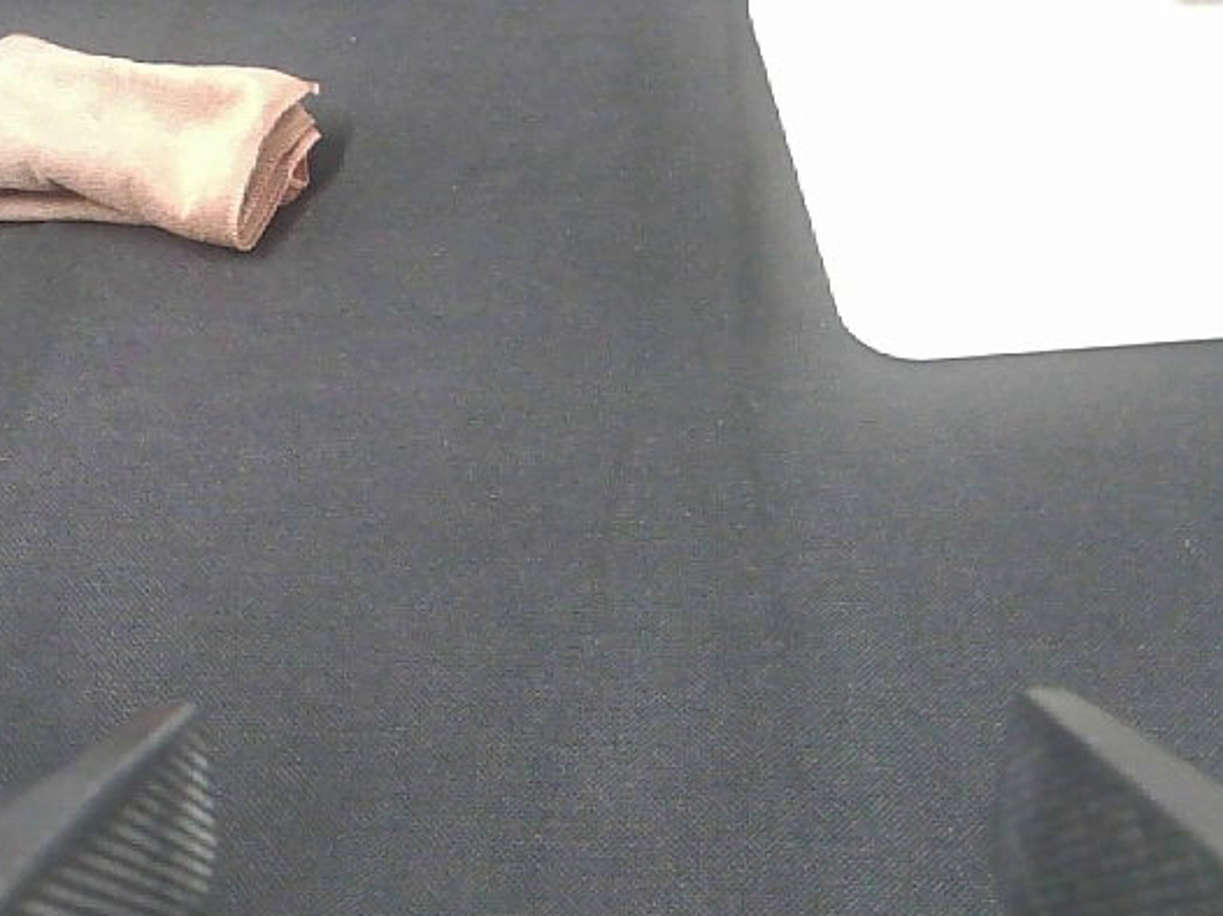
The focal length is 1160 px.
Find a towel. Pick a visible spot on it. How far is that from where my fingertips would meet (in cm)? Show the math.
Where the fingertips would meet: at (600, 783), depth ~ 12.0 cm
Towel: at (112, 142), depth ~ 51.9 cm
Forward = object depth - fingertip depth = 51.9 - 12.0 = 39.9 cm
Right of the fingertips ~ -21.5 cm
Down from the fingertips ~ -18.1 cm
Straight-line distance = sqrt(forward**2 + right**2 + down**2) = sqrt(39.9**2 + (-21.5)**2 + (-18.1)**2) = 48.8 cm
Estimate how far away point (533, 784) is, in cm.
36.3
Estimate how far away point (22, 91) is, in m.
0.537
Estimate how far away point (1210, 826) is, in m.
0.089
